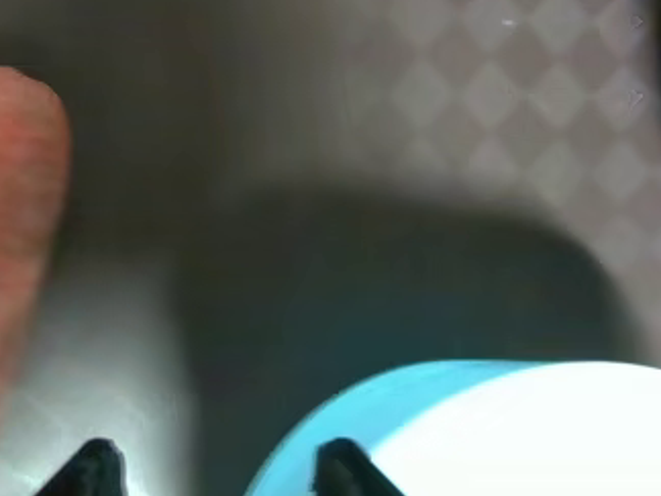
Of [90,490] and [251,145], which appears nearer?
[90,490]

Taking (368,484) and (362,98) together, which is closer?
(368,484)

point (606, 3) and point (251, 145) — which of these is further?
point (606, 3)

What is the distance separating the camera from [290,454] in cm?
14.2

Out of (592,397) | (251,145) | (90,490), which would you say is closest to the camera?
(90,490)

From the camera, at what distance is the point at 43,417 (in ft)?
0.420

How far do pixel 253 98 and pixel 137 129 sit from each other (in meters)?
0.026

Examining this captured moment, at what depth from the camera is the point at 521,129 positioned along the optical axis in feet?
0.535

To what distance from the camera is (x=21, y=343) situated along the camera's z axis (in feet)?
0.411

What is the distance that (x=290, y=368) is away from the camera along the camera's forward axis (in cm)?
14.7

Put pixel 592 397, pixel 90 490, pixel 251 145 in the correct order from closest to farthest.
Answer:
pixel 90 490, pixel 592 397, pixel 251 145

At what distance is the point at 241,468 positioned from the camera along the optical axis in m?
0.145

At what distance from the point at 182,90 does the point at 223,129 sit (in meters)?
0.012

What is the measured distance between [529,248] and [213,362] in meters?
0.080

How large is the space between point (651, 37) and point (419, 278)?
0.083 meters

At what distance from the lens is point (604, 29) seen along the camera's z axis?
0.556 feet

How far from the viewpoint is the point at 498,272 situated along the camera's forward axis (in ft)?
0.538

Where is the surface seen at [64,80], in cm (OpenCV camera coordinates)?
(-5.3, -3.3, 12.5)

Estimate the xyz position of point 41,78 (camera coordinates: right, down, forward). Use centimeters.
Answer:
(-5.7, -3.4, 12.3)

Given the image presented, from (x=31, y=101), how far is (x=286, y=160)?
58mm

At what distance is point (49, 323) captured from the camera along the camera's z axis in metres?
0.127

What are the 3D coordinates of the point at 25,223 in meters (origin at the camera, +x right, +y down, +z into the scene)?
(-0.049, -0.004, 0.101)

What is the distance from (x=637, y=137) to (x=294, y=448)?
0.366 feet
